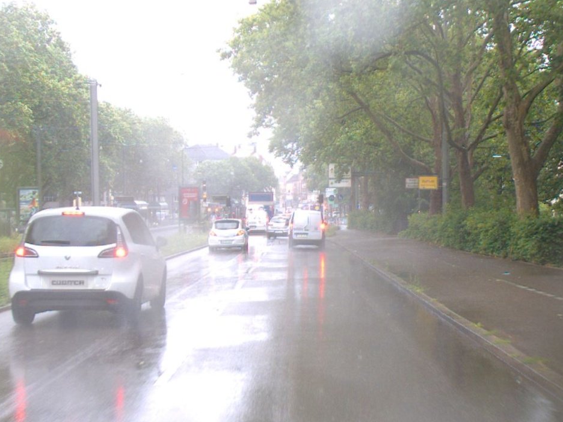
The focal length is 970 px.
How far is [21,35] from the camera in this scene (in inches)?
3066

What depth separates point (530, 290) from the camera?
18903 millimetres

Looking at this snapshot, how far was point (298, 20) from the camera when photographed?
110 ft

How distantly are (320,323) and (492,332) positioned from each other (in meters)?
66.2

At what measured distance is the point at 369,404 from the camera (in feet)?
26.8

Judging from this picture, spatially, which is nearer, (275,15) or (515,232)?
(515,232)

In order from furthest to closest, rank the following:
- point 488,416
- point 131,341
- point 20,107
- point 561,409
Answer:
point 20,107 > point 131,341 > point 561,409 > point 488,416

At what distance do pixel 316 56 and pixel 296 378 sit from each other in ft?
86.8

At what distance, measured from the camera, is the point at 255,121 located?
4793 centimetres

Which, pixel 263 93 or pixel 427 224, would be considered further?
pixel 427 224

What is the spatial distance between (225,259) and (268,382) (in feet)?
114

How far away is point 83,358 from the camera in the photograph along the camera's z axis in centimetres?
1316

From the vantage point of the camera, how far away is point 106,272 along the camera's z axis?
13301mm

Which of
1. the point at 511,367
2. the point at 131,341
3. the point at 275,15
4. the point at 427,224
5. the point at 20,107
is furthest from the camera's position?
the point at 20,107

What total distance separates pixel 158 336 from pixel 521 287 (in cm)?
934

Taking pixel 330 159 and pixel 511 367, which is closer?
pixel 511 367

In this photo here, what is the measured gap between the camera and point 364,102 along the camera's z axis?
181 ft

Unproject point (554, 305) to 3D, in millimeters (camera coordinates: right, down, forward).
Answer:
(4425, 1469, 15552)

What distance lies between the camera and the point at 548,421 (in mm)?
7488

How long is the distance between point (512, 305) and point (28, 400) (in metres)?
7.75

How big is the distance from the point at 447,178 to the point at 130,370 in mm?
34718

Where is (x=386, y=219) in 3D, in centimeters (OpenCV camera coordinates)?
(791, 60, 7277)

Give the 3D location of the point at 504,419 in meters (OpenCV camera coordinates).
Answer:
(1.76, 1.57, 7.57)
